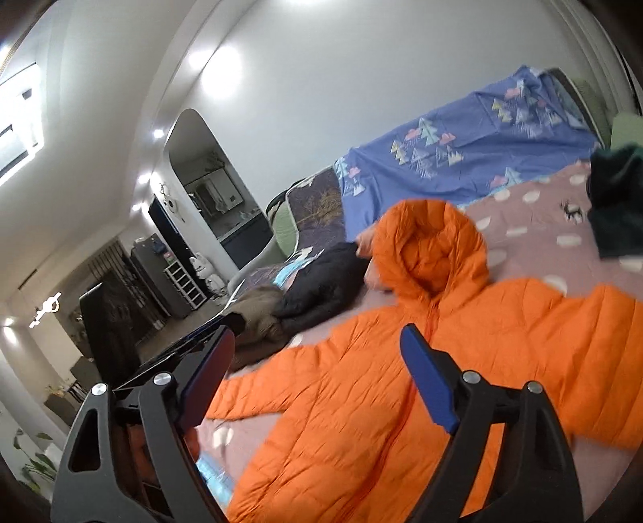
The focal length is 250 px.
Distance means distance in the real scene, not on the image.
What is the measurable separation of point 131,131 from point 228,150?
149.1 cm

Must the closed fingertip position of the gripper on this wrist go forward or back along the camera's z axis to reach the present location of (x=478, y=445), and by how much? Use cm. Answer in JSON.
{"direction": "back", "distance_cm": 8.5}

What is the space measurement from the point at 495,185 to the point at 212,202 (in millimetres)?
3992

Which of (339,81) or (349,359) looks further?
(339,81)

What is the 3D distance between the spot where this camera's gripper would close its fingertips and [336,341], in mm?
366

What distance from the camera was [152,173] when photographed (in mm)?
2905

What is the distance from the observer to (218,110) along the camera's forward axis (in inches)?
69.13

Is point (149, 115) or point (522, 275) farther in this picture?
point (149, 115)

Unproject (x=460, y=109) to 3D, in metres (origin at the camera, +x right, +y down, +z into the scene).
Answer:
(0.668, -0.717, 0.859)

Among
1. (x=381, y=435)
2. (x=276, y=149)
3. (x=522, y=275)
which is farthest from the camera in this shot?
(x=276, y=149)

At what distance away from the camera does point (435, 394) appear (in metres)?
0.080

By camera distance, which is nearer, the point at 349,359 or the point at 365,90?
the point at 349,359

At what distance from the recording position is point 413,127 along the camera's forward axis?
3.416 ft

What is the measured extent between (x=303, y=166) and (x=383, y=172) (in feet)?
2.205

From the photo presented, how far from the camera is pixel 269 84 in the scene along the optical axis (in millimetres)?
1420

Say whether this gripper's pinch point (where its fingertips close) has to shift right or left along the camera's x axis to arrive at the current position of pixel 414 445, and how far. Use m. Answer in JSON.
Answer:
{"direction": "right", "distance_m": 0.111}

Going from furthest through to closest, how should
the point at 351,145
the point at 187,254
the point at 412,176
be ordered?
the point at 187,254 > the point at 351,145 > the point at 412,176

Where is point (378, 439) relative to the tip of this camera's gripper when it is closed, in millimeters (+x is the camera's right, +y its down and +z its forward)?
(75, 190, 120)

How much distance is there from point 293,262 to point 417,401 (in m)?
0.996

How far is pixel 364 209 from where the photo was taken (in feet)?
4.179

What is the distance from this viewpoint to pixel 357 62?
42.56 inches

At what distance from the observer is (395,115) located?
45.54 inches

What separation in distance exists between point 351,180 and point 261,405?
1204mm

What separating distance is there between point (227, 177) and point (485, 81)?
12.984ft

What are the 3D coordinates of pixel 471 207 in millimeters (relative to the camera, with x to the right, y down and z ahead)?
(571, -202, 779)

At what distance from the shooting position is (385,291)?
0.577 metres

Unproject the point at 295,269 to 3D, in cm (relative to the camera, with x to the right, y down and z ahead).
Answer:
(-10.0, 3.2, 109.5)
